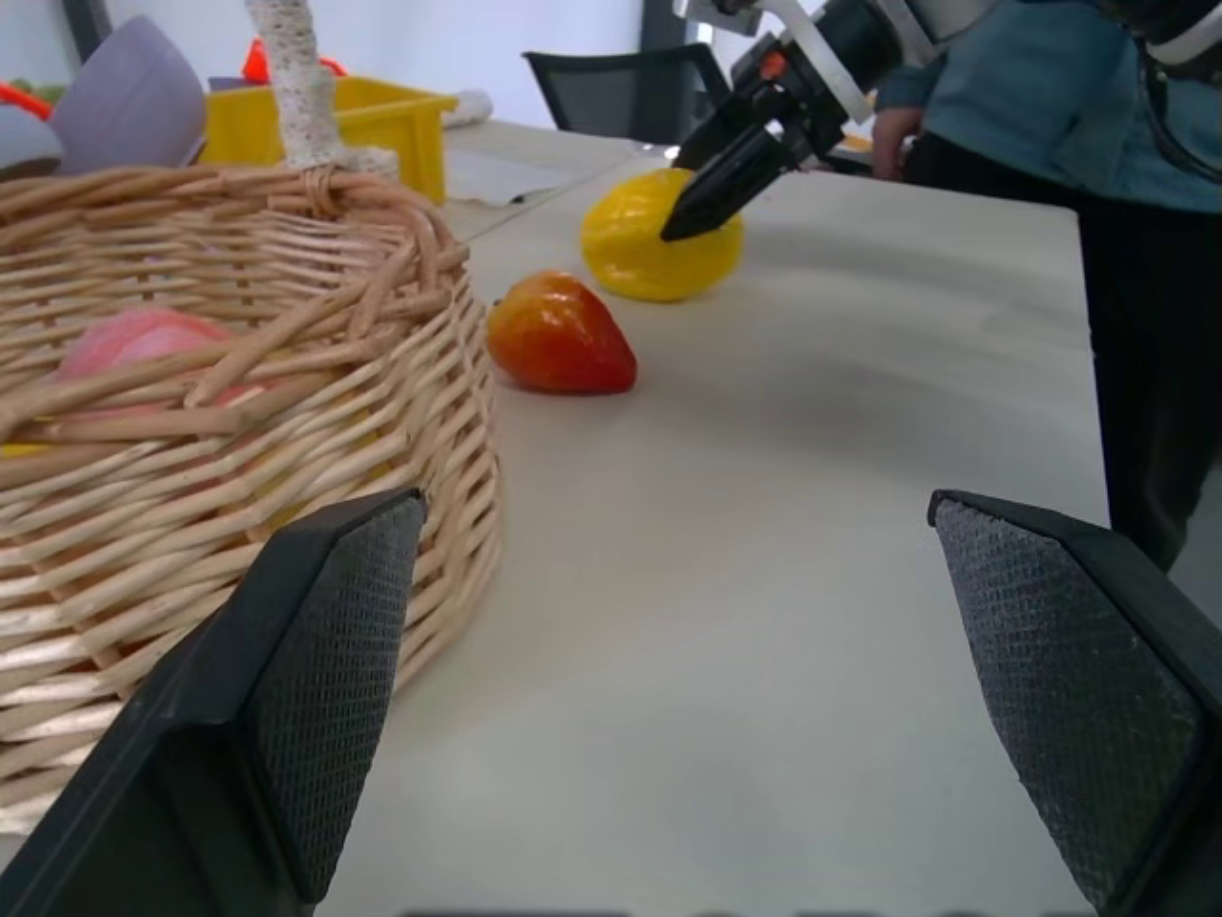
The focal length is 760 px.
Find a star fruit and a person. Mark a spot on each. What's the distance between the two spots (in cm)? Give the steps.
Star fruit: at (640, 249), depth ≈ 40.8 cm
Person: at (1030, 94), depth ≈ 85.4 cm
Gap in the image plane ≈ 55.5 cm
Depth gap = 85.4 − 40.8 = 44.6 cm
Total distance = √(gap in the image plane² + depth gap²) = √(55.5² + 44.6²) = 71.2 cm
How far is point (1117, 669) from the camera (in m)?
0.066
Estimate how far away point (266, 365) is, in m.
0.142
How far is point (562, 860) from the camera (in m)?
0.167
